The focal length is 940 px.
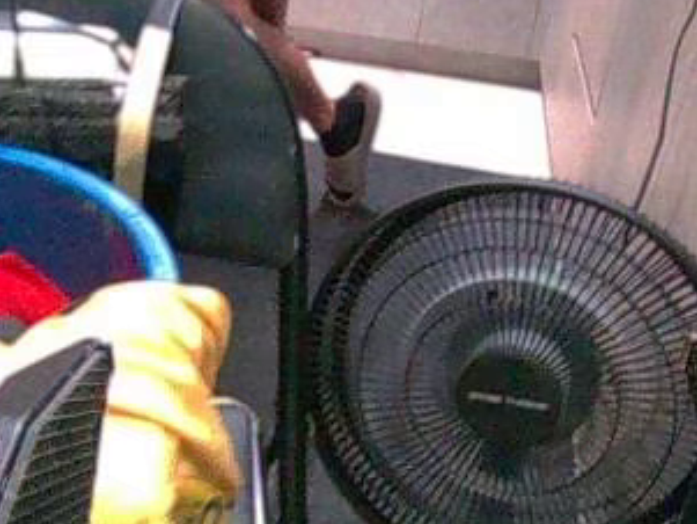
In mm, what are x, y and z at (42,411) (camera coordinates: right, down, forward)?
(-29, 14, 89)

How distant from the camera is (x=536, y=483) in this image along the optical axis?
2.358 ft

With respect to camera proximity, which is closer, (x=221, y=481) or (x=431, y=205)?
(x=221, y=481)

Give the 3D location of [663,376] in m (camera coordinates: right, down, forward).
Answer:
(0.219, 0.080, 0.666)

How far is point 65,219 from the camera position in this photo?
50.2cm

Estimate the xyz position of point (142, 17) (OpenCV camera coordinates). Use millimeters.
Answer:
(-131, -156, 585)

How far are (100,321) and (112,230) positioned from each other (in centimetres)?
13.6

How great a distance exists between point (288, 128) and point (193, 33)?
8.6 cm

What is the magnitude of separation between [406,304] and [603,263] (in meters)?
0.145

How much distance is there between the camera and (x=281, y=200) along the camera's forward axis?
24.21 inches

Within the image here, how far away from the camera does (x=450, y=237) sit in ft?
2.275

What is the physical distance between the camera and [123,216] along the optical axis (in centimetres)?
47.0

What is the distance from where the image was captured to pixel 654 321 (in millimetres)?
664

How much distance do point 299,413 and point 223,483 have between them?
28.4 cm

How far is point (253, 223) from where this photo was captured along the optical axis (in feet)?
2.009

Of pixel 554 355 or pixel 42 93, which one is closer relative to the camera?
pixel 42 93

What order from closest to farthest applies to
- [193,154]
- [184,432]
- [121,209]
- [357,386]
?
[184,432] < [121,209] < [193,154] < [357,386]

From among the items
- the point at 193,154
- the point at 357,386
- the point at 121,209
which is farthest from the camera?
the point at 357,386

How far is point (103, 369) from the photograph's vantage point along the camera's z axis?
10.5cm

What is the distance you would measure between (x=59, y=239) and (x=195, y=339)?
0.173m

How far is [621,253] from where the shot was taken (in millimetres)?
665

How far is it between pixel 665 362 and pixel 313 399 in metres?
0.263
